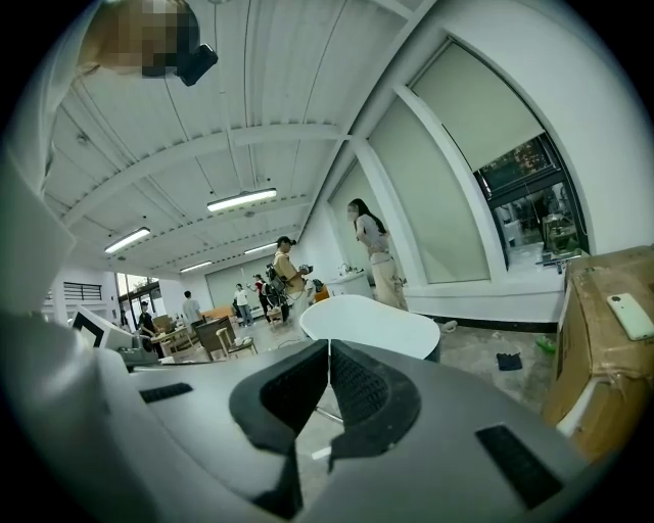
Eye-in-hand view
Query: Can you tell how far the spot at (282, 222) is from the camera? Answer in a sentence.
Result: The camera is 4.4m from the spot at (282, 222).
Query: Compute the depth of the spot at (363, 265) in camera coordinates. Tell me briefly.
Result: 3.0m, roughly.
Query: Please tell me the depth of the spot at (441, 320) as seen from the camera. Tell me briefly.
Result: Somewhere near 1.5m.
